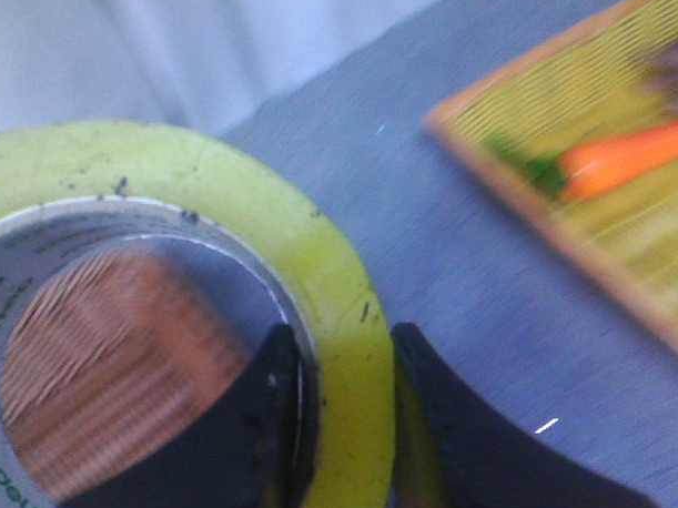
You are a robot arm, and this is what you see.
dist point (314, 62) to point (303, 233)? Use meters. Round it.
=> 0.41 m
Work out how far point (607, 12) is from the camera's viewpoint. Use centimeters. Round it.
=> 41 cm
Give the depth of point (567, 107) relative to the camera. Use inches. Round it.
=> 17 in
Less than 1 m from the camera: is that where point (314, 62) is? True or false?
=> true
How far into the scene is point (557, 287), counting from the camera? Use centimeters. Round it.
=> 38 cm
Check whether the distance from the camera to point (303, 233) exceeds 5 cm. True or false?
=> true
